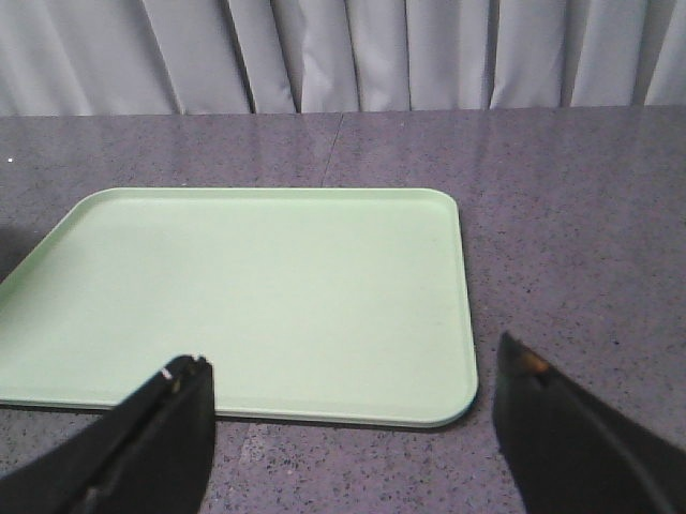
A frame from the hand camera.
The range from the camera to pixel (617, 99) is 66.8 cm.
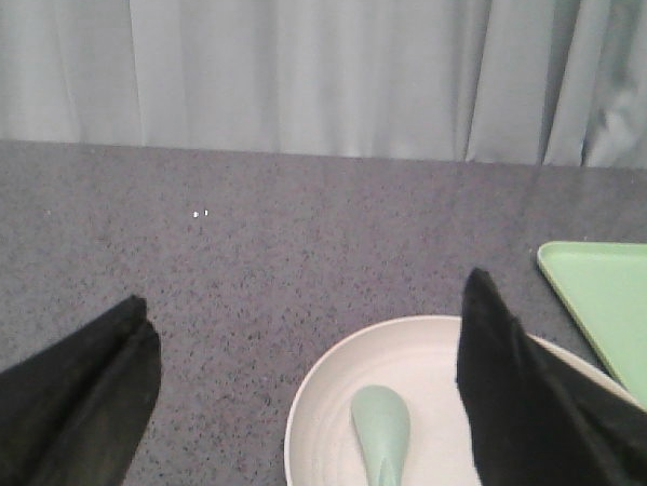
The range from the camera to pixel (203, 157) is 70.0 cm.
